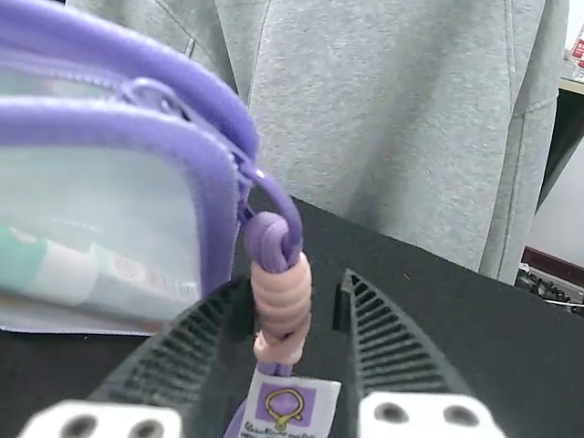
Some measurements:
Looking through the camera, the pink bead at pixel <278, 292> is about 11.3 centimeters away.
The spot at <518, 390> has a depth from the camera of 23.5 centimeters.
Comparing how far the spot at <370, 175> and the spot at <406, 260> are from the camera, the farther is the spot at <370, 175>.
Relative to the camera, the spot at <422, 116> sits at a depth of 42.9 centimeters.
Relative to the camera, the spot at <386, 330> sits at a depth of 10.3 centimeters.
